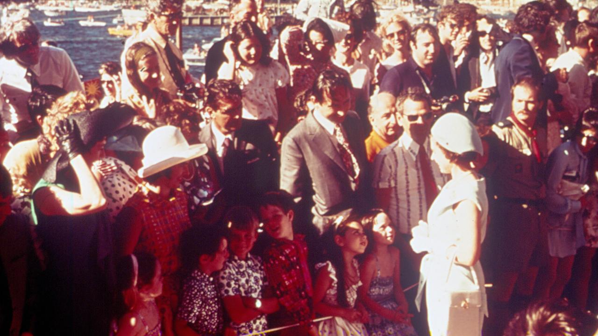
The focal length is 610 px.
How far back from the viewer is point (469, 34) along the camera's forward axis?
597cm

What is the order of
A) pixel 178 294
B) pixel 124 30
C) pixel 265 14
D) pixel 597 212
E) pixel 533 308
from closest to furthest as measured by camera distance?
1. pixel 533 308
2. pixel 178 294
3. pixel 597 212
4. pixel 265 14
5. pixel 124 30

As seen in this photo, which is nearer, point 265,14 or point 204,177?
point 204,177

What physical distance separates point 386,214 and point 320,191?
17.2 inches

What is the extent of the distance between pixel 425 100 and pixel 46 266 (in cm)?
247

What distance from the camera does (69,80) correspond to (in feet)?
15.3

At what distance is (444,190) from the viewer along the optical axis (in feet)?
11.2

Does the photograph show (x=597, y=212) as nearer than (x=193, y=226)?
No

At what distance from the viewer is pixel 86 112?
2988 millimetres

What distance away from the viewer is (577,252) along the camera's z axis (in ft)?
16.1

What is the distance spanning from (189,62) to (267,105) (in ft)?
145

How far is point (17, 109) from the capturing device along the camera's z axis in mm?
4379

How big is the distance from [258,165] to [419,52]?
1.78 metres

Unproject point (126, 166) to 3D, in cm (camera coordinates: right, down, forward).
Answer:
(-94, -1, 334)

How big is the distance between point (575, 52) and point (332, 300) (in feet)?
12.7

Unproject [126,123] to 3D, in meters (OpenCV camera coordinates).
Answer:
(-0.90, -0.23, 3.22)

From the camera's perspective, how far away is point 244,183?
3902mm

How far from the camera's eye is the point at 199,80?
5527 mm

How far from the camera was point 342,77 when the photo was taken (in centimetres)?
397

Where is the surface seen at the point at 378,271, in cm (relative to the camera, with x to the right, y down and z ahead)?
(50, 65, 383)

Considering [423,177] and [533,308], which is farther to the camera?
[423,177]

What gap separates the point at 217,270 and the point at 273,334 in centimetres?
56

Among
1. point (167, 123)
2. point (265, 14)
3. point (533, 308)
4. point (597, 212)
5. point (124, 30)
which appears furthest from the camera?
point (124, 30)
